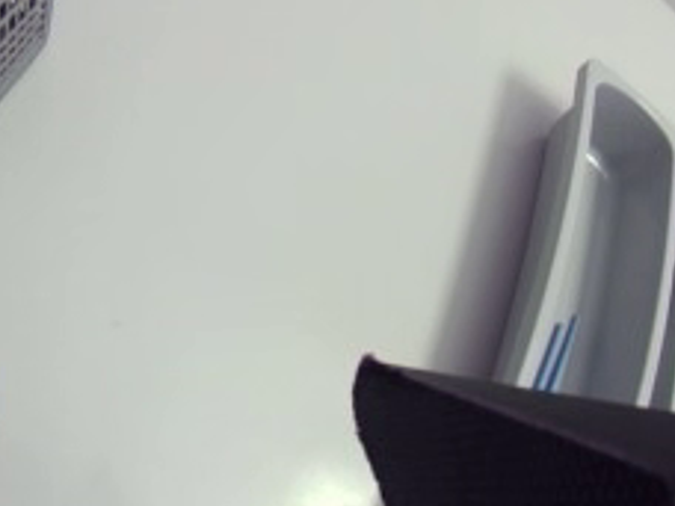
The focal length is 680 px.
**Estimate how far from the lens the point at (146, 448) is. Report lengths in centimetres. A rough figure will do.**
Around 26 centimetres

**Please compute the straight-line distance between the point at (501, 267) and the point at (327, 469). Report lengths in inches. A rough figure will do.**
Around 6 inches

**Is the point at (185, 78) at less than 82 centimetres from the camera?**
Yes

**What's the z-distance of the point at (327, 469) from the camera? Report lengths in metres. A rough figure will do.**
Around 0.30 metres

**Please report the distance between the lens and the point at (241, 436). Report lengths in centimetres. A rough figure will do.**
Around 28 centimetres

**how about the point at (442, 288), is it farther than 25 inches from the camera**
No

